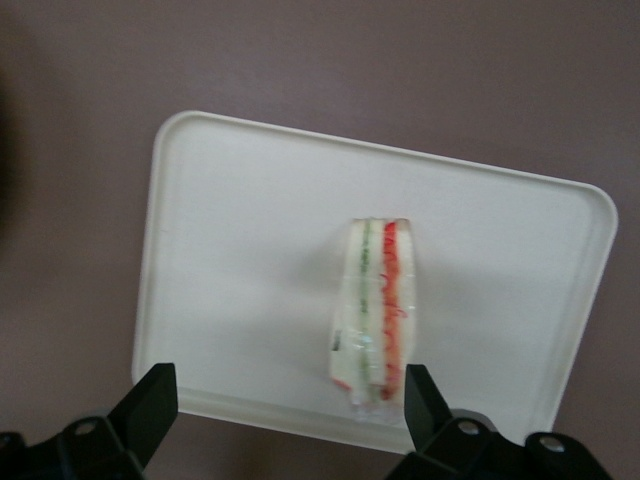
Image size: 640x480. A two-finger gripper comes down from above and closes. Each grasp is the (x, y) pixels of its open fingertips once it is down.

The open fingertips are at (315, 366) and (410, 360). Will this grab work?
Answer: Yes

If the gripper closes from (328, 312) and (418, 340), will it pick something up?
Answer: Yes

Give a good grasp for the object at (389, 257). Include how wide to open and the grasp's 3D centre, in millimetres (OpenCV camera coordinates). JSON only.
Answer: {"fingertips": [[324, 320], [424, 332]], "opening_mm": 87, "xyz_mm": [44, 71, 336]}

